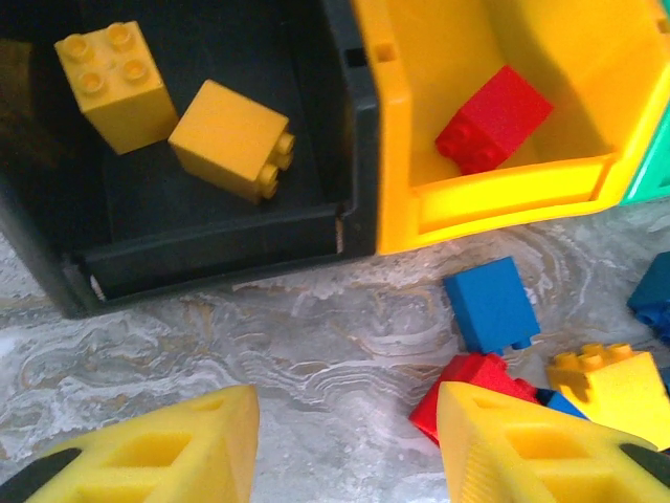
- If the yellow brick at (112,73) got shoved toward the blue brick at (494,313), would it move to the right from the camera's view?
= yes
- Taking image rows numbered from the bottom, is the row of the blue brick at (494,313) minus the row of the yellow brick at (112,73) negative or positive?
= negative
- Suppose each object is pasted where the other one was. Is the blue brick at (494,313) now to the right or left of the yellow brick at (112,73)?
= left
